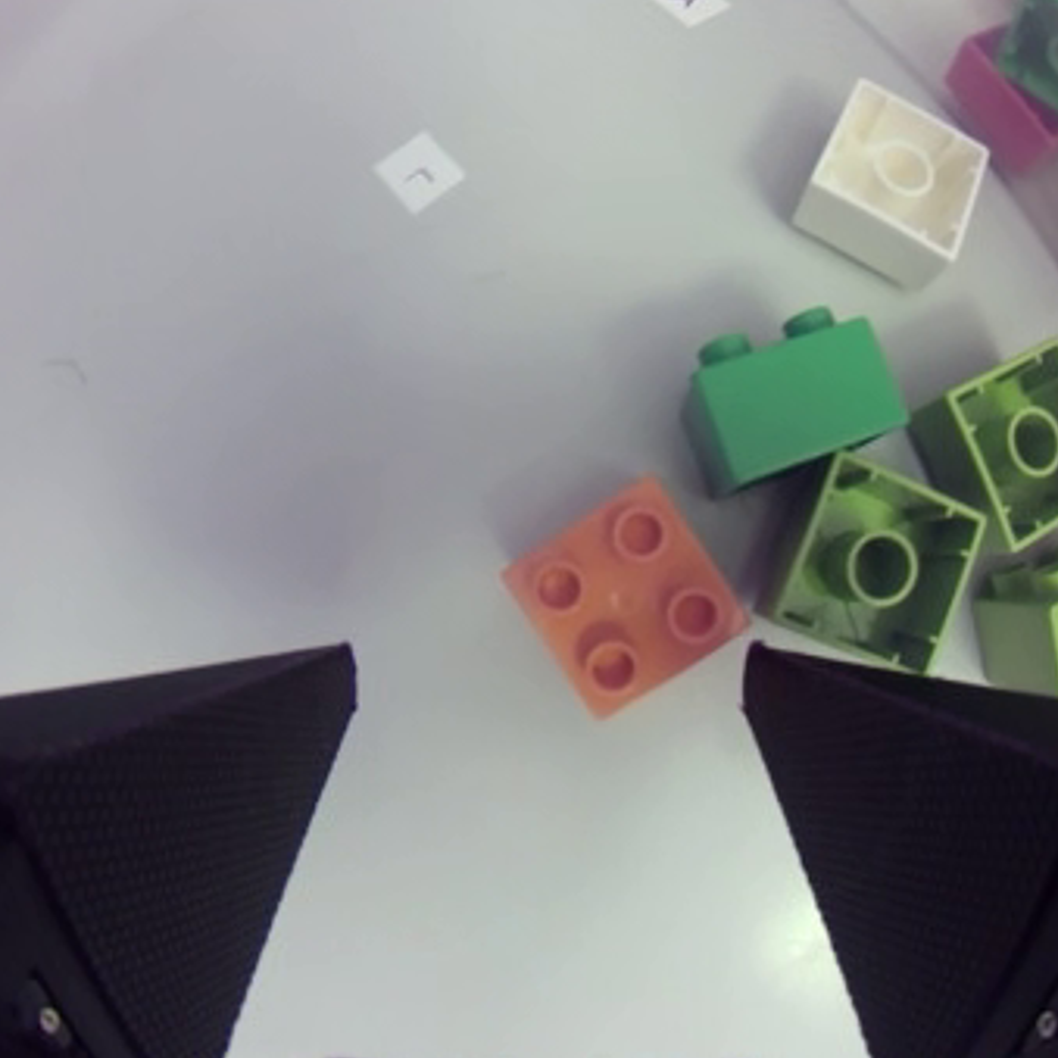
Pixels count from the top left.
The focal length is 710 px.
Could you tell me the width of the orange brick at x=625, y=594?

around 3.0 cm

need distance the magenta brick at x=1028, y=135 to the orange brick at x=625, y=594

around 13.1 cm

Find the distance between the orange brick at x=625, y=594 and the camera.

around 11.7 cm

